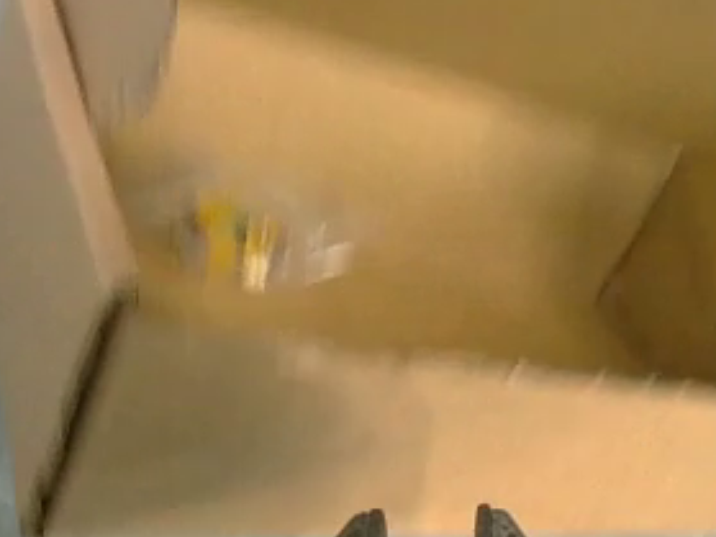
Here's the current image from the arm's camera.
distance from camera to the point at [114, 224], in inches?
Approximately 5.3 inches
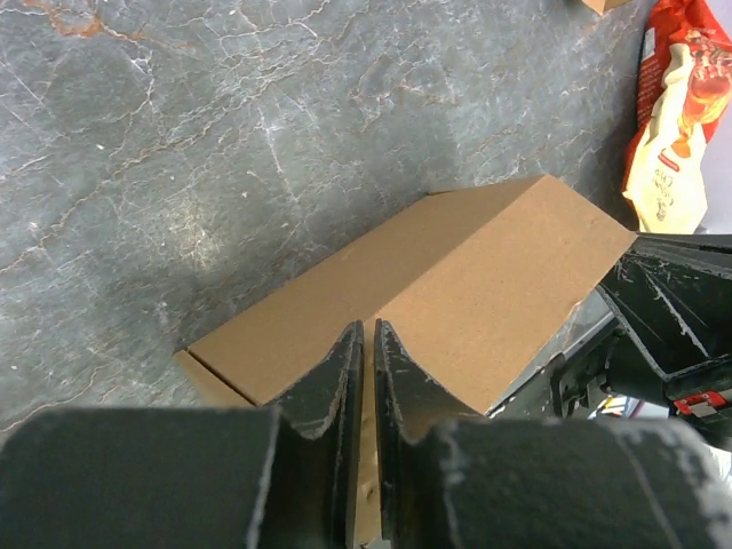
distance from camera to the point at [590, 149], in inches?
Approximately 16.3 inches
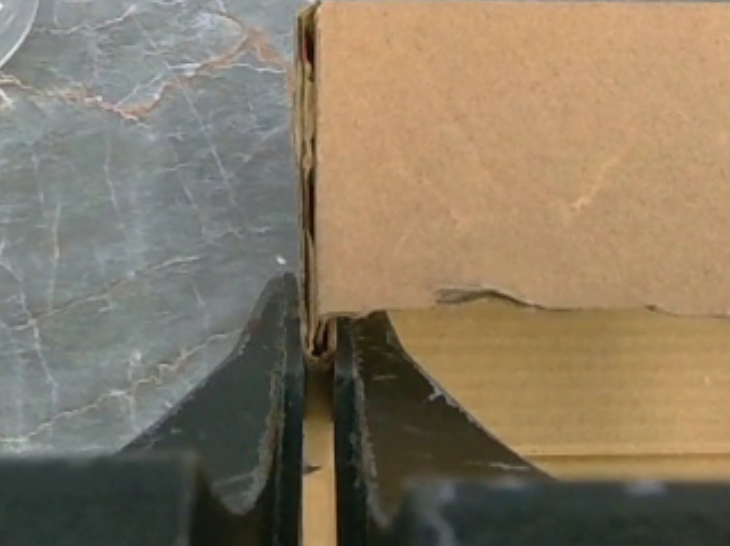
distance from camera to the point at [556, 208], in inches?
Approximately 4.3 inches
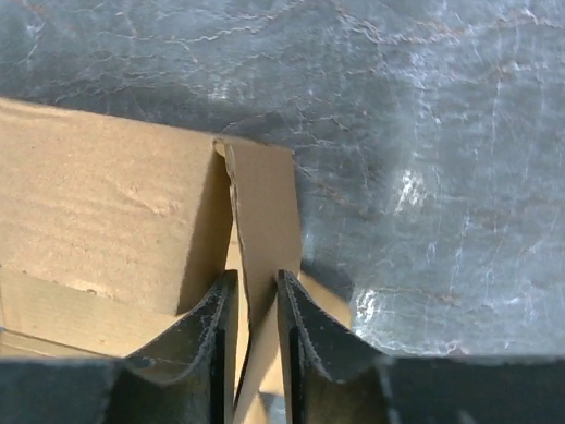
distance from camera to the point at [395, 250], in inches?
Approximately 8.1 inches
